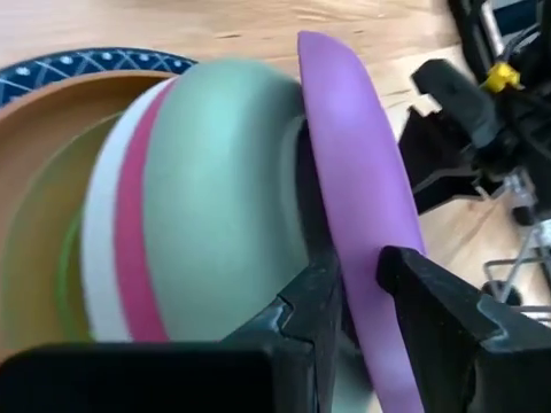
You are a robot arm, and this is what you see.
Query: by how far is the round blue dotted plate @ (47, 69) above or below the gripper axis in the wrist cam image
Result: Up: 2.1 in
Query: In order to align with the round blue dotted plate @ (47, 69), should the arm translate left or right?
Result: Left
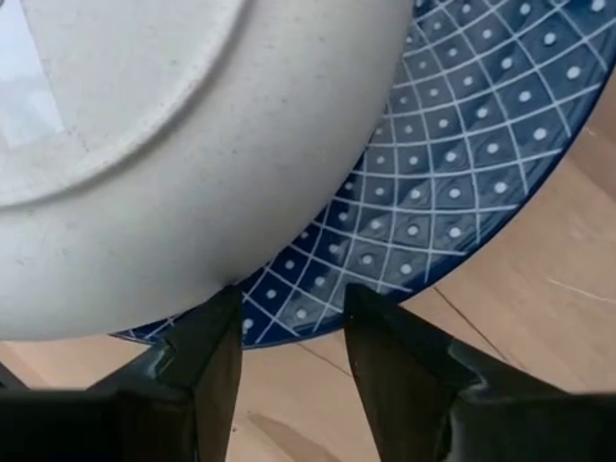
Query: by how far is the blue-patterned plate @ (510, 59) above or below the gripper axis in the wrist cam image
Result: Up: 2.3 in
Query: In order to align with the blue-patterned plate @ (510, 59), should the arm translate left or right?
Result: Right
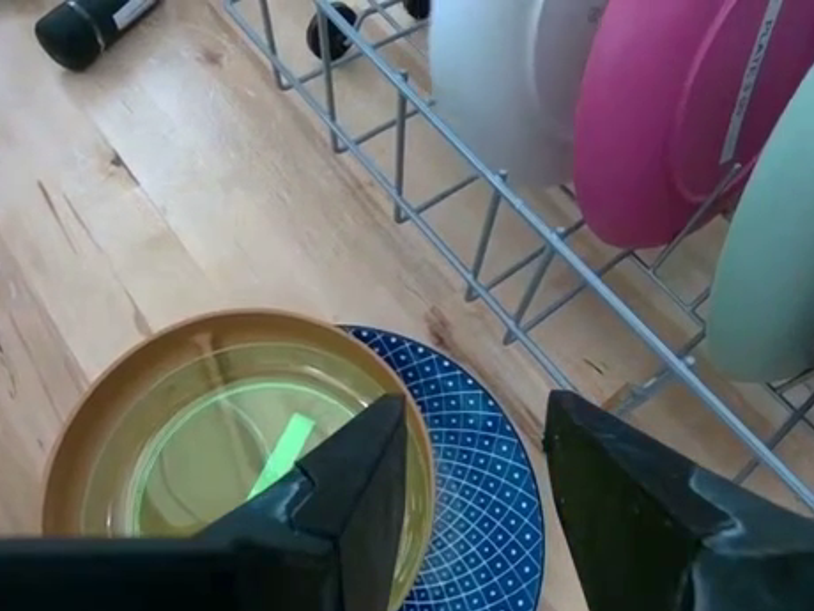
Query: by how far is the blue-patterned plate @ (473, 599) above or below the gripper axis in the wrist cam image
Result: Down: 6.8 in
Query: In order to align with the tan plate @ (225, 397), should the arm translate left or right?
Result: Left
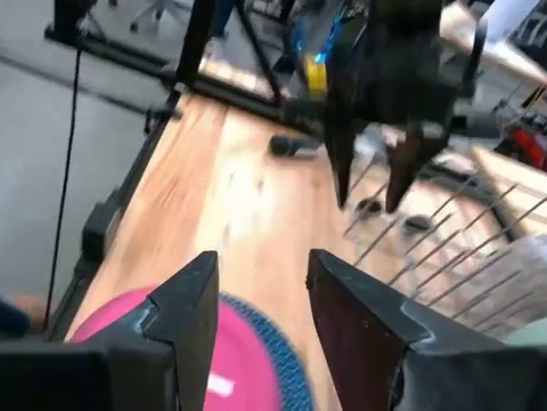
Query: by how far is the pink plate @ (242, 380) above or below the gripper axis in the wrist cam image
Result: Down: 7.9 in
